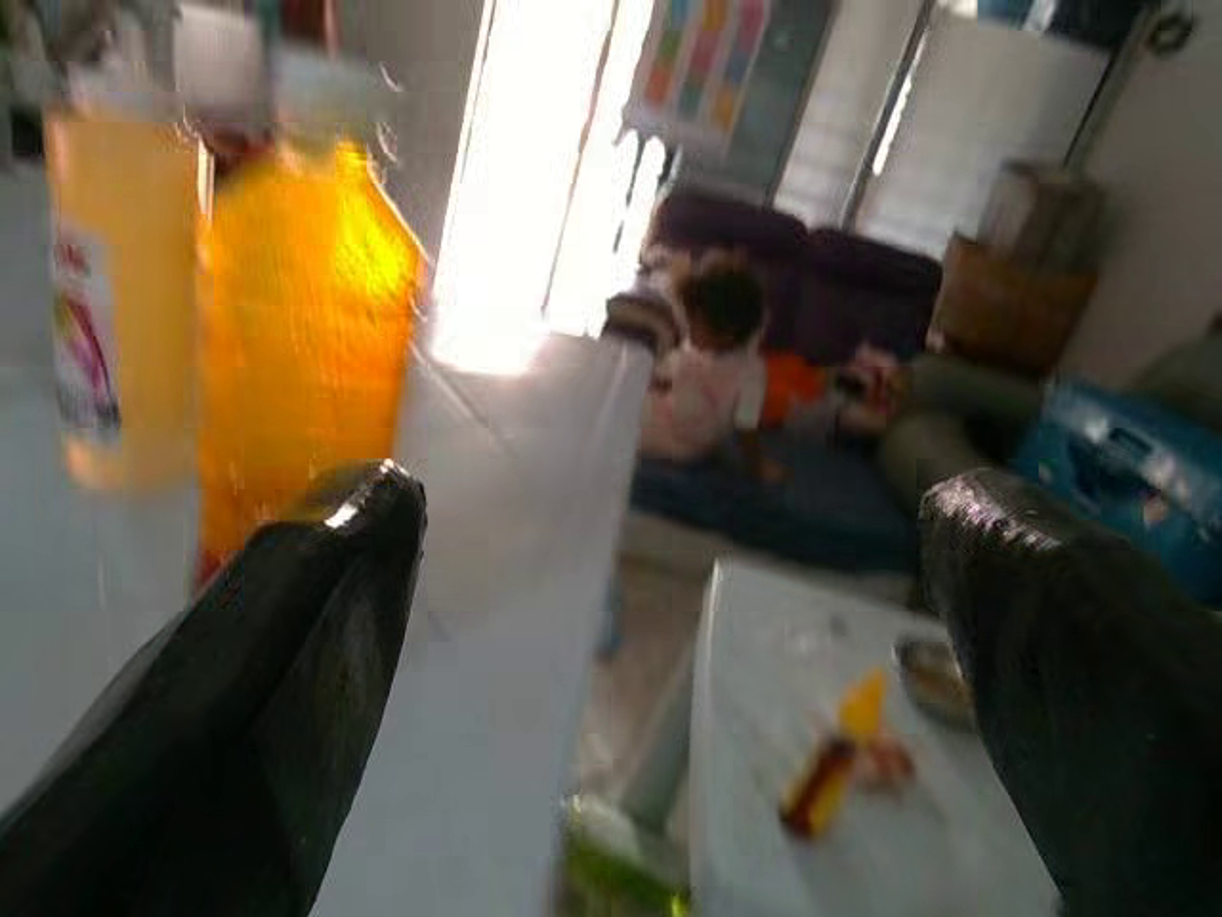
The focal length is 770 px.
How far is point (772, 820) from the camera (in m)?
0.601
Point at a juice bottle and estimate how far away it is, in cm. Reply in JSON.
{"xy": [125, 167], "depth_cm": 28.8}
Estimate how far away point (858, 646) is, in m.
0.873
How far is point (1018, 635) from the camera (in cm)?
7.7
